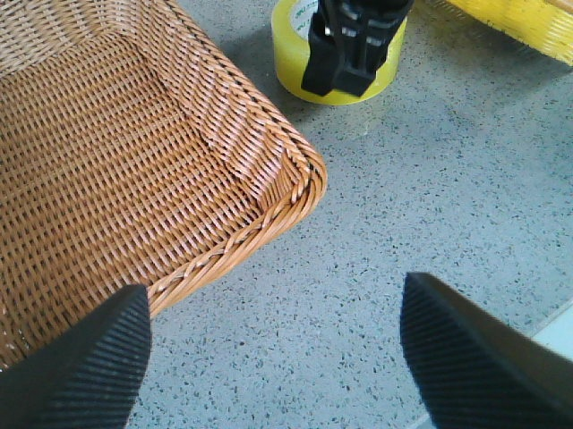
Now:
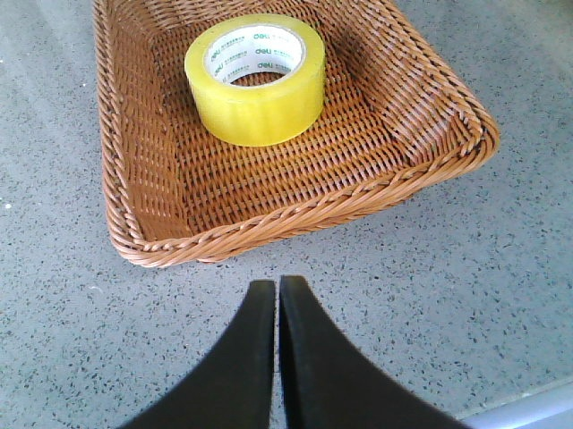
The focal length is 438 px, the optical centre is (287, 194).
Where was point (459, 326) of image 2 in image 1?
[331, 376]
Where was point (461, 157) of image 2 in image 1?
[293, 203]
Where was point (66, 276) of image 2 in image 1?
out of view
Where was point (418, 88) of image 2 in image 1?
[246, 124]
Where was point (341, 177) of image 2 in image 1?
[187, 236]
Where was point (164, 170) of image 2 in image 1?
out of view
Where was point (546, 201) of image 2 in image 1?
[392, 214]
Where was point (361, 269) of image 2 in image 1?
[224, 338]
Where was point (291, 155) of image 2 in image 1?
[128, 222]
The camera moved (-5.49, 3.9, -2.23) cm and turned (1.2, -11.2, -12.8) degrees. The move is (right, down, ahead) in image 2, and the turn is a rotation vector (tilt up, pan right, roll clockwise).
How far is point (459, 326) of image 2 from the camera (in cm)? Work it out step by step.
Same point in image 1: (331, 376)
Lens distortion: small
Corrected for the turn = (331, 376) rotated by (-1.2, 11.2, 12.8) degrees = (375, 408)
Disparity in x = 375 - 459 = -84 px
Pixels from centre = 375 - 287 = 88 px
Depth = (focal length * move right - pixels from centre * move ahead) / disparity = (438 * (-5.49) - 88 * (-2.23)) / (-84) = (-2404.62 - (-196.24)) / (-84) = -2208.38 / (-84) = 26.3 cm
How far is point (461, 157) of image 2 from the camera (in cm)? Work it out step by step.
Same point in image 1: (293, 203)
Lens distortion: small
Corrected for the turn = (293, 203) rotated by (-1.2, 11.2, 12.8) degrees = (376, 223)
Disparity in x = 376 - 461 = -85 px
Pixels from centre = 376 - 287 = 89 px
Depth = (focal length * move right - pixels from centre * move ahead) / disparity = (438 * (-5.49) - 89 * (-2.23)) / (-85) = (-2404.62 - (-198.47)) / (-85) = -2206.15 / (-85) = 26.0 cm
